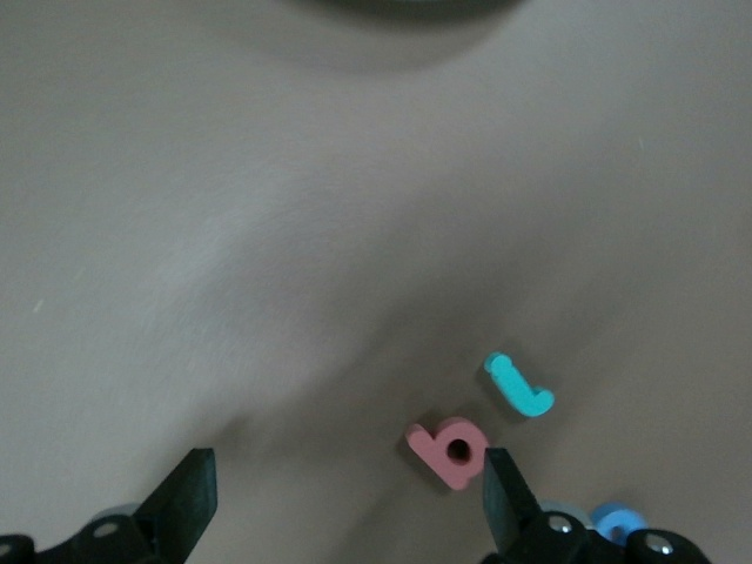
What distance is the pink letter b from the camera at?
Approx. 19.6cm
